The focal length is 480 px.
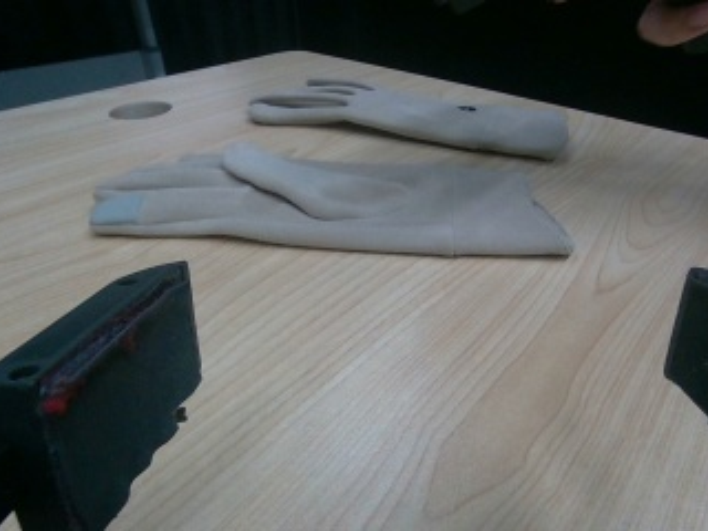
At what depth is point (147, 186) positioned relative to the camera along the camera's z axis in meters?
0.291

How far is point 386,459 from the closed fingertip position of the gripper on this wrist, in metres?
0.060

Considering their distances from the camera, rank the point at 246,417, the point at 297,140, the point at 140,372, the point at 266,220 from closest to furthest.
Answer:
the point at 140,372, the point at 246,417, the point at 266,220, the point at 297,140

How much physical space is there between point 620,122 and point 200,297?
35.2 cm

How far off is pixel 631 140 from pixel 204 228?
1.015 ft

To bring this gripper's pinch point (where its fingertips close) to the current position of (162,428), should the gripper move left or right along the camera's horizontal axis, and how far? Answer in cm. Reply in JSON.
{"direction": "left", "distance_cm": 4.9}

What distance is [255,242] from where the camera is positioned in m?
0.246

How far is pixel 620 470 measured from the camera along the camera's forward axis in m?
0.137

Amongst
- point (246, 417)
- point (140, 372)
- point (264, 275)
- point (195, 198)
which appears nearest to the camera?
point (140, 372)

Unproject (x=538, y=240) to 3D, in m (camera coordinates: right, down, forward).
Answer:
(0.094, -0.013, 0.237)

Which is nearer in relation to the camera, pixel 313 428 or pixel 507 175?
pixel 313 428

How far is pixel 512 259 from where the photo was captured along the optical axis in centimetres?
22.7

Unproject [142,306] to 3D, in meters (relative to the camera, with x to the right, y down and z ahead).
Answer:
(-0.033, 0.006, 0.077)

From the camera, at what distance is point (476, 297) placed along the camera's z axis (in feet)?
0.672

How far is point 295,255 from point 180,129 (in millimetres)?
206

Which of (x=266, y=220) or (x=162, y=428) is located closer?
(x=162, y=428)

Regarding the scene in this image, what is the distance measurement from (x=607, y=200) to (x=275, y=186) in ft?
0.632

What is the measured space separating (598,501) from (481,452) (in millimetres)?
34

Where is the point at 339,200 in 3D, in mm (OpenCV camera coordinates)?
(-8, -37, 272)

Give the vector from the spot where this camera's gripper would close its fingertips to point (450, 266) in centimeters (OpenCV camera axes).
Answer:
(2.8, -0.7, 11.1)

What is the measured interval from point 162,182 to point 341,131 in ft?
0.460

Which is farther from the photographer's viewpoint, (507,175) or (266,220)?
(507,175)

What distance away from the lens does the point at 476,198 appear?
0.278 m

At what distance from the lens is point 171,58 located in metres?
1.294

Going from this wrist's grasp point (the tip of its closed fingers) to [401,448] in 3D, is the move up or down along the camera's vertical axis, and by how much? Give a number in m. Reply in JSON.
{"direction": "down", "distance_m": 0.049}

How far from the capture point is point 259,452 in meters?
0.148

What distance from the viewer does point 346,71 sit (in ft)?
1.707
